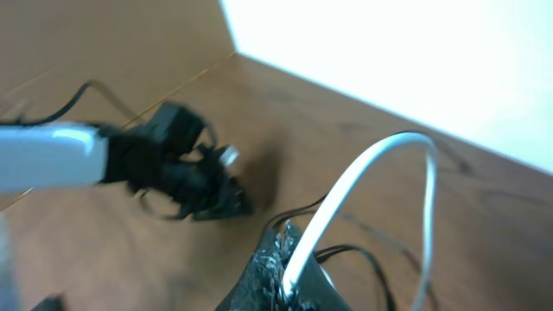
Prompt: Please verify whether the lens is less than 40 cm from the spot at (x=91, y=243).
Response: No

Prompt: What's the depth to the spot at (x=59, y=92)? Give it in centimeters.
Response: About 69.0 cm from the camera.

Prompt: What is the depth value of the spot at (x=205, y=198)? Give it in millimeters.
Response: About 429 mm.

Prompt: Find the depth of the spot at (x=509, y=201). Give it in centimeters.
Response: 46.0 cm, roughly.

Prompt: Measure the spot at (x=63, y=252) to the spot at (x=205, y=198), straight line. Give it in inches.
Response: That's roughly 15.3 in.

